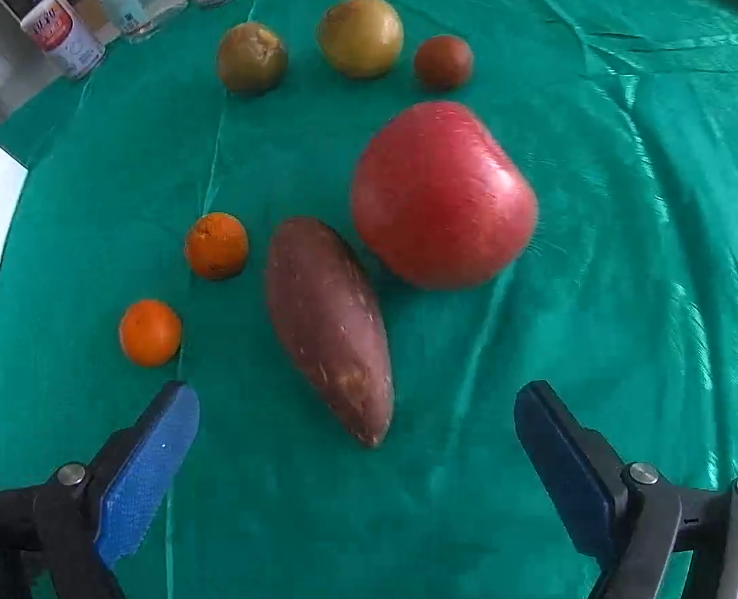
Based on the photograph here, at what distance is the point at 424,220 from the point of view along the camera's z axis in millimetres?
128

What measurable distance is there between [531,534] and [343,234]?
149 mm

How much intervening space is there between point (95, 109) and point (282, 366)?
358mm

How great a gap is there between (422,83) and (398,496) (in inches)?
8.17

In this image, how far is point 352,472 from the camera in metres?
0.153

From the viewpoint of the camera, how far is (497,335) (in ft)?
0.515

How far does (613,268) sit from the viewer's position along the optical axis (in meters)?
0.152

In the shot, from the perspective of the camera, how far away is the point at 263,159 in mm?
225

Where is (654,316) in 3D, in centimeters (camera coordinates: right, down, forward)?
(11.4, 0.9, 14.0)

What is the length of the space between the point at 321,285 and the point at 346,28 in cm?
15.1

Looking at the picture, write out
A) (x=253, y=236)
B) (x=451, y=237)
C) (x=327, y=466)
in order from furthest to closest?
(x=253, y=236) > (x=327, y=466) > (x=451, y=237)

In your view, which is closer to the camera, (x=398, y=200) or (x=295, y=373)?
(x=398, y=200)

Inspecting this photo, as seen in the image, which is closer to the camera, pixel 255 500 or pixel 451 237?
pixel 451 237

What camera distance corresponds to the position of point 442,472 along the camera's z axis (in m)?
0.144

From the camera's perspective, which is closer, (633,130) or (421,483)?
(421,483)

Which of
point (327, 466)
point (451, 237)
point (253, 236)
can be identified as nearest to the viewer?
point (451, 237)

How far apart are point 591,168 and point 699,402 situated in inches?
4.48

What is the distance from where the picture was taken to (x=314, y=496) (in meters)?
0.152

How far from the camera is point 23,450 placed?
0.663ft

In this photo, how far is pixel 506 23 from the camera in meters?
0.218

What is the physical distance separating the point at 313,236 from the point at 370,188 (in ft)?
0.092

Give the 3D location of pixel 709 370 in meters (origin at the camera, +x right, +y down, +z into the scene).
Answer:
(0.135, 0.031, 0.125)

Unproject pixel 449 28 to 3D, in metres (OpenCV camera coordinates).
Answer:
(0.054, -0.174, 0.228)
